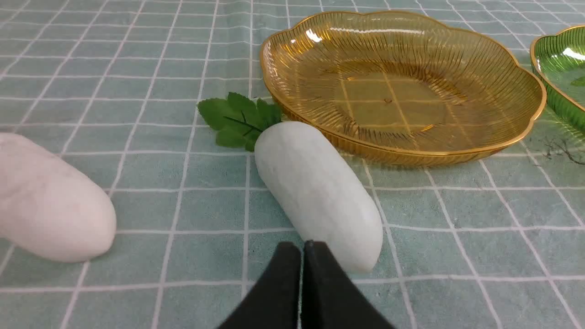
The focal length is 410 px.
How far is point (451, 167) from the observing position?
329mm

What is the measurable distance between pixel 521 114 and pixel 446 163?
0.337 feet

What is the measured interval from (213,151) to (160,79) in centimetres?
12.5

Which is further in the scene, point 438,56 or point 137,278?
point 438,56

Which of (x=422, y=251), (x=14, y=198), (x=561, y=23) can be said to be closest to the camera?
(x=14, y=198)

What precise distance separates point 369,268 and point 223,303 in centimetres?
8.5

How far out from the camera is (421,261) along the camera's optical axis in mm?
260

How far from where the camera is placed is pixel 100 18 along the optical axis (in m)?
0.503

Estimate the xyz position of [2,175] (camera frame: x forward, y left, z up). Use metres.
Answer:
(0.223, 0.157, -0.003)

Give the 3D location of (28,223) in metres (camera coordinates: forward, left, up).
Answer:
(0.220, 0.141, -0.028)

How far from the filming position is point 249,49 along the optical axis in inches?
18.30

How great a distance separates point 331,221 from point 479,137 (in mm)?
194

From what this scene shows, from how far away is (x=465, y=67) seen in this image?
0.425m

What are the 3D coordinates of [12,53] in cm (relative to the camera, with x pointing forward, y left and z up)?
(42.9, 29.3, 12.1)

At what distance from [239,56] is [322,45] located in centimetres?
9.1

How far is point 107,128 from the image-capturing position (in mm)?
346

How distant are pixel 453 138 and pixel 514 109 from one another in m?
0.065

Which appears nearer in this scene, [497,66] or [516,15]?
[497,66]

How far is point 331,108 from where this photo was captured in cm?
38.2

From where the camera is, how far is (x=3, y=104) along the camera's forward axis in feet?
1.191

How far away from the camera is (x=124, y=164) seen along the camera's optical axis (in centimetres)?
31.5

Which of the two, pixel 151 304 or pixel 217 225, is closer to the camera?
pixel 151 304

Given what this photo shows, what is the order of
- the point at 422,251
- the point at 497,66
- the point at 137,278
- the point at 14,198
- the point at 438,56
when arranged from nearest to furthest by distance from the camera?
the point at 14,198
the point at 137,278
the point at 422,251
the point at 497,66
the point at 438,56
